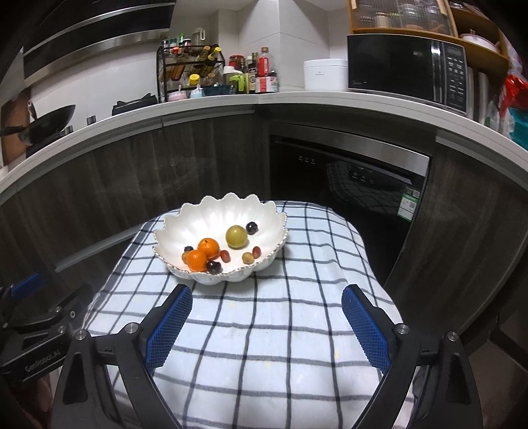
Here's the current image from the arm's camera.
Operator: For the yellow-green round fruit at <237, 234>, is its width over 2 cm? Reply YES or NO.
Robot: YES
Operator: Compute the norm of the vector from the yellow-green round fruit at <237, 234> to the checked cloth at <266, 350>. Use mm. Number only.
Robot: 242
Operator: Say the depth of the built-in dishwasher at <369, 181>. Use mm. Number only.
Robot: 495
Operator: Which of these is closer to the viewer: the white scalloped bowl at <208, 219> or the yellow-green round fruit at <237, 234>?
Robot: yellow-green round fruit
